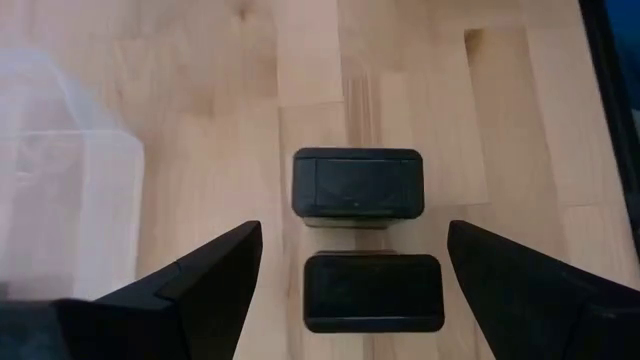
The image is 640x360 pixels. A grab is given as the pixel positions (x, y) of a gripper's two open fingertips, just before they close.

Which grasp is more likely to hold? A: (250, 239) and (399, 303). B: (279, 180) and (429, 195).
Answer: B

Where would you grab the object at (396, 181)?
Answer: [[283, 164], [428, 219]]

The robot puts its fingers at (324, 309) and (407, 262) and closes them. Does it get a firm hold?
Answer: No

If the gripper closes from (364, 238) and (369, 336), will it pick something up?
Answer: Yes

